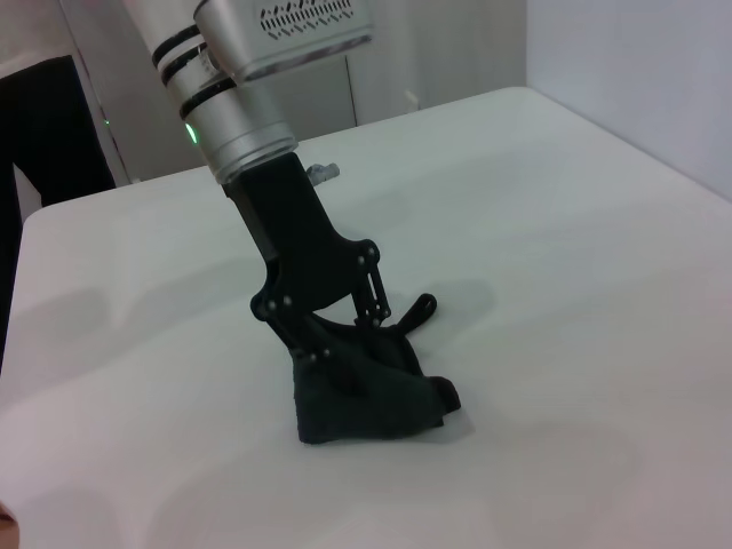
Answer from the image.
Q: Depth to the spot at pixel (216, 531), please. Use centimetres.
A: I'd estimate 38.0 centimeters.
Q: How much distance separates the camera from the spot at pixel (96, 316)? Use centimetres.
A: 55.0 centimeters, roughly.
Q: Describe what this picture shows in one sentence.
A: A silver and black robot arm with a two-fingered gripper reaches down to a dark, crumpled fabric item on a white table.
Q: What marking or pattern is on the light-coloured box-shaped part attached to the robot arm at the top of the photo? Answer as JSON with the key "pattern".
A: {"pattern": "rows of small dark slots"}
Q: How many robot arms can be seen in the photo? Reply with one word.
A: One
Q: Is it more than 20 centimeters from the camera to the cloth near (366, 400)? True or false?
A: true
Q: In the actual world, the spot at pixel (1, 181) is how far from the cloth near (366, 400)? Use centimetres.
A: I get 101.8 centimeters.
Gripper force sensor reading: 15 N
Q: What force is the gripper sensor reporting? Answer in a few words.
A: 15 N
